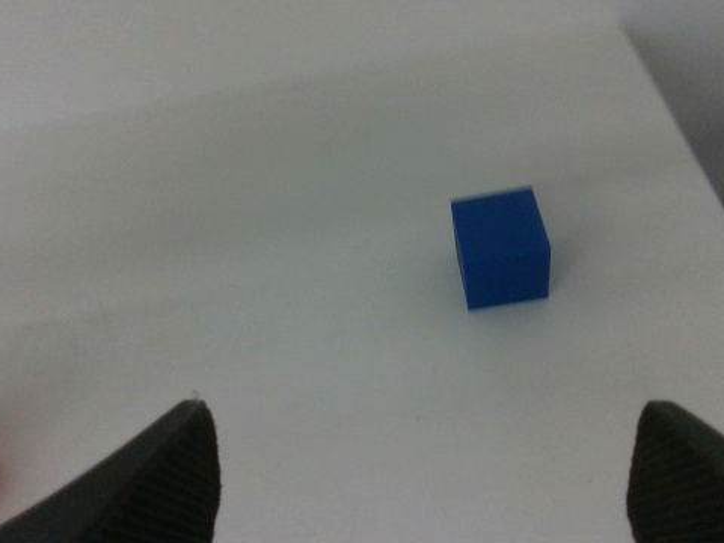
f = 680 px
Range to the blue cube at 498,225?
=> Maybe 38.5 centimetres.
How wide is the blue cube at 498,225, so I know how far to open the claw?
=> Close to 5.0 centimetres.
